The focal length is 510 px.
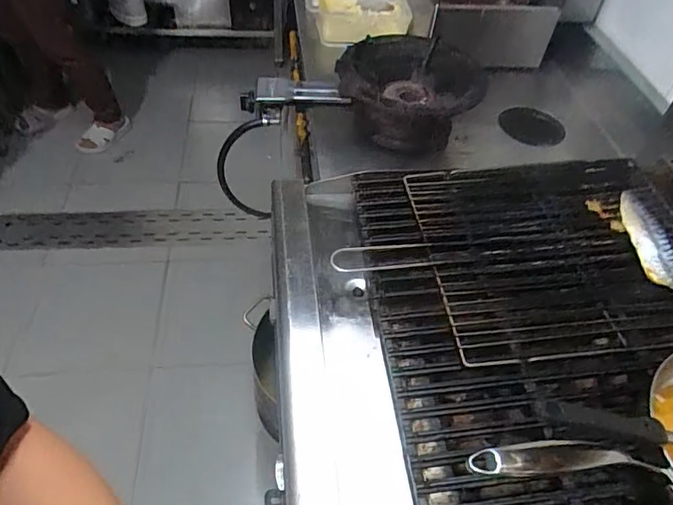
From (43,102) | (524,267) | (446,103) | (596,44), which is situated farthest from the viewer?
(43,102)

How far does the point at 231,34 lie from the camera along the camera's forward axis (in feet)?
7.993

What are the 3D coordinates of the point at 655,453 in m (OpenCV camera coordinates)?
(0.293, 0.185, 0.463)

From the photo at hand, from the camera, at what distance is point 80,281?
1655 millimetres

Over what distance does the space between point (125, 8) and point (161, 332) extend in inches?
56.96

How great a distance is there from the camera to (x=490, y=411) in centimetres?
56.6

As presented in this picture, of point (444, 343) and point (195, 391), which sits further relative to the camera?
point (195, 391)

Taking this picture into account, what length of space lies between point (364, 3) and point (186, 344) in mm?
1130

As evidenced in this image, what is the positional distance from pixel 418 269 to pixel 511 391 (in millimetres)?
190

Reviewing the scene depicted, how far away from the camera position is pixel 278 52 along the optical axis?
95.31 inches

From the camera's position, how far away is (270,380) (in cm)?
103.0

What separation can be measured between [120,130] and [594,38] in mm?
1720

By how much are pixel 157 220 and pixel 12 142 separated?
0.771 m

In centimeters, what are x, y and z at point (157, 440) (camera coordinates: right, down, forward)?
(-50.7, 53.4, 144.1)

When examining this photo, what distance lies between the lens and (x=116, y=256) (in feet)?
5.560

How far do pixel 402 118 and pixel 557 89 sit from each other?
1.929ft

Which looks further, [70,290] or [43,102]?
[43,102]

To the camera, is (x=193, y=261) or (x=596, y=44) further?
(x=193, y=261)

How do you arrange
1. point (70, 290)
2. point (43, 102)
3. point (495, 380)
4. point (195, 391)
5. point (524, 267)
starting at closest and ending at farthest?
point (495, 380), point (524, 267), point (195, 391), point (70, 290), point (43, 102)

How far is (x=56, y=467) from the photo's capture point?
0.347m

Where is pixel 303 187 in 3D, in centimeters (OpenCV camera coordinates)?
(-5.3, -10.5, 81.6)

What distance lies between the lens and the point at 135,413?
148.1 cm

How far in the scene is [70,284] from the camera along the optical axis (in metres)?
1.642
